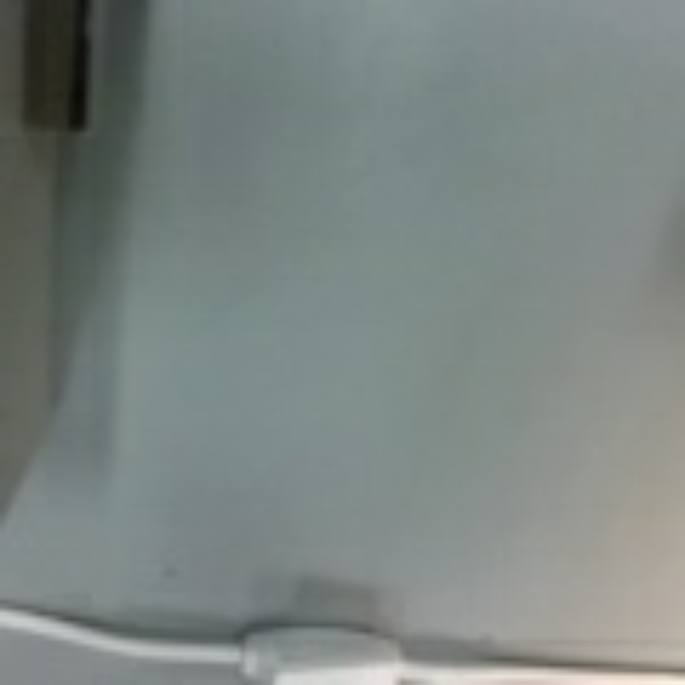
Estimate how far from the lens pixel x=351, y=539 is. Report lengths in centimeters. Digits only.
31.2
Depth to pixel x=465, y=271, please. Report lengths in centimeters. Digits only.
26.5
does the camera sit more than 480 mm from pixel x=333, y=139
no
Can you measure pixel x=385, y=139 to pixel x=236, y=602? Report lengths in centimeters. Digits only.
17.7
